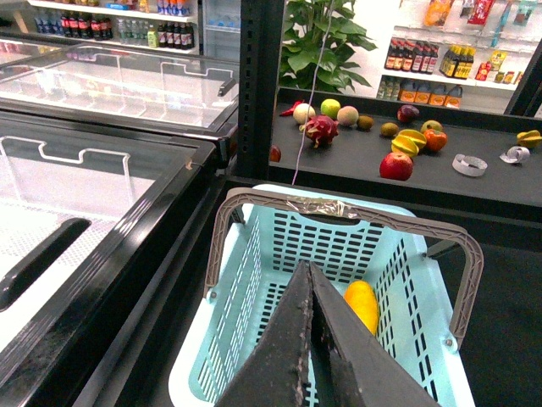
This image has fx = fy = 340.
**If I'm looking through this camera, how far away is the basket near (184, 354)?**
The depth of the basket near (184, 354) is 34.3 cm.

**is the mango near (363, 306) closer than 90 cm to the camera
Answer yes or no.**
Yes.

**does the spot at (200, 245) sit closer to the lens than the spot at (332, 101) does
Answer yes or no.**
Yes.

